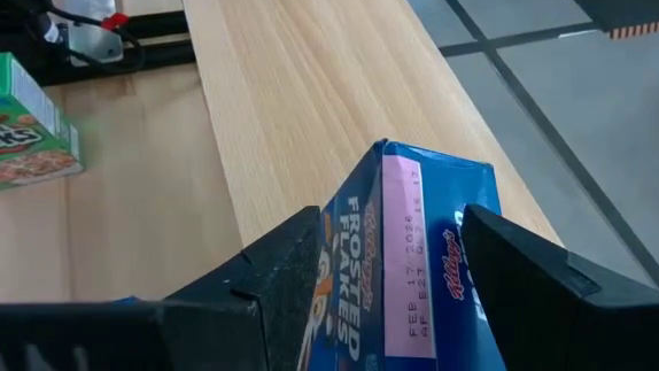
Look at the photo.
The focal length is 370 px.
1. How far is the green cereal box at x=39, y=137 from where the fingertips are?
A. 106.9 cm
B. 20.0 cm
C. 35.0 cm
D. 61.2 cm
C
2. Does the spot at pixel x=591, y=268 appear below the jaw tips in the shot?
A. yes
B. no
A
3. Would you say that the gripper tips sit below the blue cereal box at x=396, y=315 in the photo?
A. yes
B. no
B
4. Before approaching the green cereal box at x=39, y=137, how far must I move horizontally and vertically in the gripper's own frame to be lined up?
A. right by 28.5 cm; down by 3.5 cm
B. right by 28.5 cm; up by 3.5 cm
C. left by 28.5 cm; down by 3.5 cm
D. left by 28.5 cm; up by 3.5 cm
C
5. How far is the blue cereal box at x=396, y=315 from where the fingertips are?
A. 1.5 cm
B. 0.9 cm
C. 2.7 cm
C
